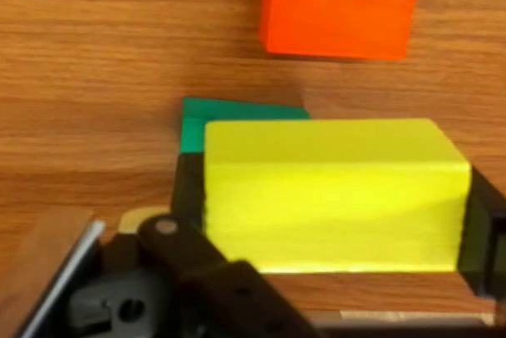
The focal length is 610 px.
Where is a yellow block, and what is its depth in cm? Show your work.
Location: (336, 193)
Edge pixels: (205, 197), (466, 194)
Size in the image = √((466 − 205)² + (197 − 194)²) = 261 px
Actual size ≈ 6.2 cm
Depth = focal length × actual size / size in the image = 610 × 6.2 / 261 = 14.5 cm
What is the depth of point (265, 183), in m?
0.141
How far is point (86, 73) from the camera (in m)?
0.283
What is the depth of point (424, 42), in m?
0.287
